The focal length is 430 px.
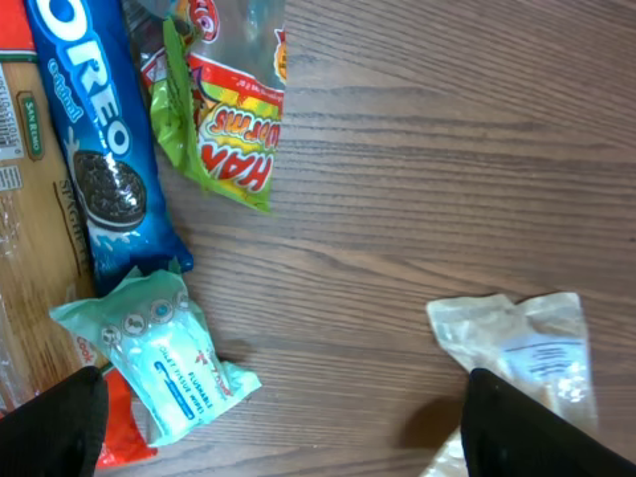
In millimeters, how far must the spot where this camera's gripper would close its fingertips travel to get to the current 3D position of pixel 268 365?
230

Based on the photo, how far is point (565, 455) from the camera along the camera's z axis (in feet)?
0.214

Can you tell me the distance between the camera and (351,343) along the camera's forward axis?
0.332 m

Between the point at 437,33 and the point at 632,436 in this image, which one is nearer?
the point at 437,33

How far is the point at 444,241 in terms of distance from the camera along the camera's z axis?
0.337 meters

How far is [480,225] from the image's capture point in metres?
0.344

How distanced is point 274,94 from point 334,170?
76mm

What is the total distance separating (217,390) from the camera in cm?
26.2

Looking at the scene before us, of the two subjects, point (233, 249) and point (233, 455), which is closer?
point (233, 249)

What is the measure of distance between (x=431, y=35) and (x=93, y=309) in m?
0.275

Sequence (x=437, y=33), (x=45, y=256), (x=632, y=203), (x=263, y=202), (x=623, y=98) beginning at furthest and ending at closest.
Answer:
(x=632, y=203) > (x=623, y=98) > (x=437, y=33) > (x=263, y=202) > (x=45, y=256)

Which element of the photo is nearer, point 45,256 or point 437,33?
point 45,256

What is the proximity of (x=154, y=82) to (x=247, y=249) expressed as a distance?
119 millimetres

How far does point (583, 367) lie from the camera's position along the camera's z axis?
0.413 m

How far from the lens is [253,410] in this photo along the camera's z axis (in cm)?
32.0

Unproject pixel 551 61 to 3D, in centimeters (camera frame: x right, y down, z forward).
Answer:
(17.1, -13.0, 33.1)

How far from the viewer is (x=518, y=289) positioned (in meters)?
0.369

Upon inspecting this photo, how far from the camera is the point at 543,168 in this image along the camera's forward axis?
0.350m

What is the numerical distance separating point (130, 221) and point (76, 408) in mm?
166

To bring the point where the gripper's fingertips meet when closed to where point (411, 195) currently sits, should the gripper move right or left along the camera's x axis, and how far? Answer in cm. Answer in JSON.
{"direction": "right", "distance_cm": 7.6}

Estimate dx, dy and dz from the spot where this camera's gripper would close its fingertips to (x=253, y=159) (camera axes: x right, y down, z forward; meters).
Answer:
(-0.027, -0.079, 0.148)

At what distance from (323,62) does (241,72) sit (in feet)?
0.296

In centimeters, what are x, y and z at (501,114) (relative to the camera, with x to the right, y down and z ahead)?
(13.4, -9.1, 32.7)

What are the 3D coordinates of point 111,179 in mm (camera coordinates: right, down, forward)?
(-109, -31, 219)

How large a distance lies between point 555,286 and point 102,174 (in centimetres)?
36.2

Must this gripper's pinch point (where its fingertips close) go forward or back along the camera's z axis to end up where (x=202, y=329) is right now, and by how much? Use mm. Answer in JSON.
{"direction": "forward", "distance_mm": 148}

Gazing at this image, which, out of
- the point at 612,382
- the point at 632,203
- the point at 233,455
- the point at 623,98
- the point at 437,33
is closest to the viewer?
the point at 437,33
